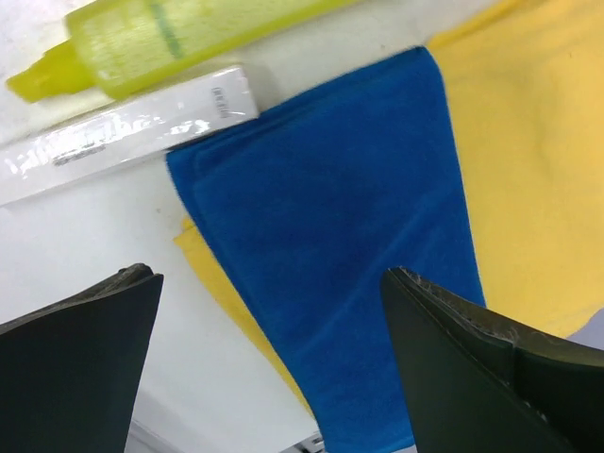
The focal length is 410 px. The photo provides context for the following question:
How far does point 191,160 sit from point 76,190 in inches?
3.41

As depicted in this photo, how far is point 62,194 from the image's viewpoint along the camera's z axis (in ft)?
0.787

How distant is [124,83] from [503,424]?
19.8cm

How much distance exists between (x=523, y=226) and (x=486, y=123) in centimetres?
8.5

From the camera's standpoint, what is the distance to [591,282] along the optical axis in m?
0.314

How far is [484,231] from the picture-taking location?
28.0 centimetres

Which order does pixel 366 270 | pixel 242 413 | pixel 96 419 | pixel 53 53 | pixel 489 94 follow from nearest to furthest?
pixel 96 419, pixel 53 53, pixel 489 94, pixel 366 270, pixel 242 413

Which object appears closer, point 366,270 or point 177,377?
point 366,270

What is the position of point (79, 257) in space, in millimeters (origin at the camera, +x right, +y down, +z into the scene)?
(-147, 20, 262)

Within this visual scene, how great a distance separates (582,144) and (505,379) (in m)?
0.240

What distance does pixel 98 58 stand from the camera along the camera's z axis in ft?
0.599

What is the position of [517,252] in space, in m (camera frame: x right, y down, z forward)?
(0.150, 0.018, 0.293)

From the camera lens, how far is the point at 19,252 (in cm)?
25.2

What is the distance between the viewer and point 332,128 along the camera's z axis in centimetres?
20.9

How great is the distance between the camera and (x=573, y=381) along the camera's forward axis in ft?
0.190

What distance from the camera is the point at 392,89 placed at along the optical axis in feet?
0.666

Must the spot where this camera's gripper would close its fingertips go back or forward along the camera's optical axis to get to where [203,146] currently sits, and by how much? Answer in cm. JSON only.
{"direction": "forward", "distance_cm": 5.8}

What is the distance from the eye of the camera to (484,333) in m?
0.086

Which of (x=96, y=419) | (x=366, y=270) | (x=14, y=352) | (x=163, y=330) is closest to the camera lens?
(x=14, y=352)

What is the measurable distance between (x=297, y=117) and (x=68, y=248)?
0.569 ft

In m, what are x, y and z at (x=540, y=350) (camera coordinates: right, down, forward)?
(0.043, 0.022, 0.075)

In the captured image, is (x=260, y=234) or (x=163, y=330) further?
(x=163, y=330)

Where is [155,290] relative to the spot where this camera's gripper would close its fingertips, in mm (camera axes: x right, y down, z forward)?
(-41, 5, -4)

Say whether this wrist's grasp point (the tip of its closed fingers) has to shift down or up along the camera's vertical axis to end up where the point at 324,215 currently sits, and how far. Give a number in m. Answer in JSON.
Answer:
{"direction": "up", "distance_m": 0.024}

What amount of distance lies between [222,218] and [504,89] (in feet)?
0.553

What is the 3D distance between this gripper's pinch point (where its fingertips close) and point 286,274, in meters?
0.095

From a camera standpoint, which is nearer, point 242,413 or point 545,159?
point 545,159
